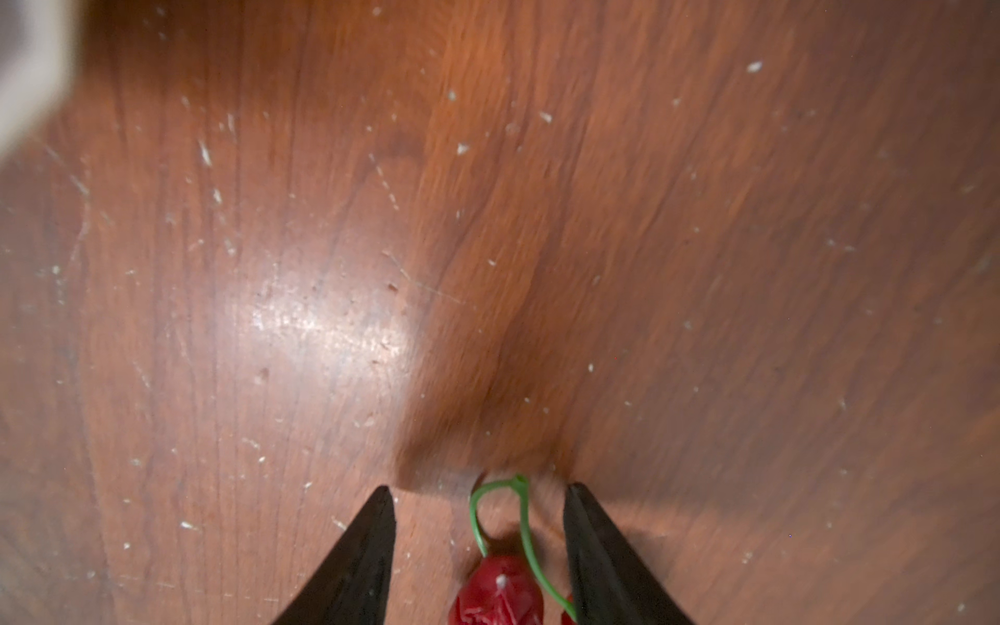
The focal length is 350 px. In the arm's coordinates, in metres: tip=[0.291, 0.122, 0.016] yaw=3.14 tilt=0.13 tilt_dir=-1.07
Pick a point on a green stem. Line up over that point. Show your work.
Green stem: pixel (519, 483)
Going straight down, the gripper lands at: (478, 483)
Offset right in the image ≈ 0.011 m
Offset up in the image ≈ 0.002 m
Image right, in the arm's axes = (cos(yaw), sin(yaw)) = (cos(3.14), sin(3.14)) = (-1.000, 0.002)
Image up, in the arm's axes = (-sin(yaw), cos(yaw)) = (-0.002, -1.000)
Move = offset right * image right + offset up * image up = 0.011 * (-1.000, 0.002) + 0.002 * (-0.002, -1.000) = (-0.011, -0.002) m
New position = tip + move = (0.291, 0.122) + (-0.011, -0.002) = (0.280, 0.120) m
Distance to move = sqrt((-0.011)^2 + (-0.002)^2) = 0.011 m
Lined up before moving (within 0.02 m)? 0.011 < 0.02, so yes
